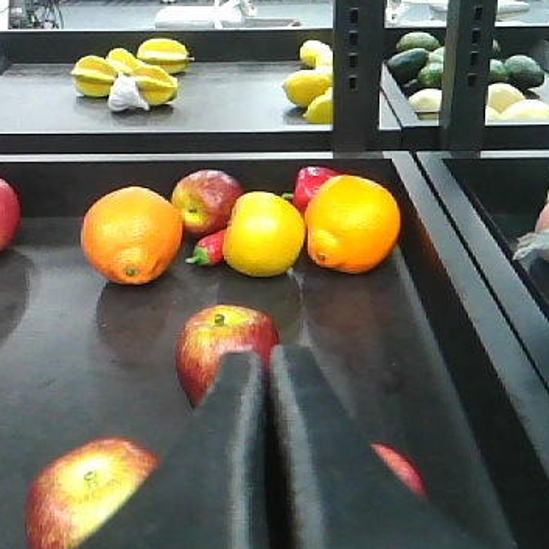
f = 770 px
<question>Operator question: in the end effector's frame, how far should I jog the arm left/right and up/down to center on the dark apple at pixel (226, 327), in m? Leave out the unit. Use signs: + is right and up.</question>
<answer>-0.019, -0.192</answer>
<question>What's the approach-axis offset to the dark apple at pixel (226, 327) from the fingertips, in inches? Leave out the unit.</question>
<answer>13.8</answer>
